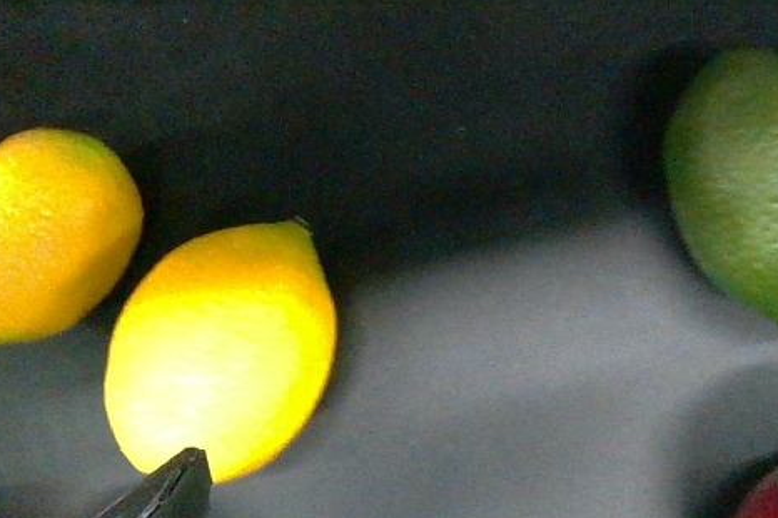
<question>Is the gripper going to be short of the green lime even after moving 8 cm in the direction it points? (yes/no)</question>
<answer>Yes</answer>
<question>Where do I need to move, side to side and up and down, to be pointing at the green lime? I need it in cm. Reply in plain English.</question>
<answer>Shift it 8.5 cm to the right and 1.2 cm up.</answer>
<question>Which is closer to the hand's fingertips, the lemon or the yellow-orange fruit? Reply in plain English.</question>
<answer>The lemon is closer.</answer>
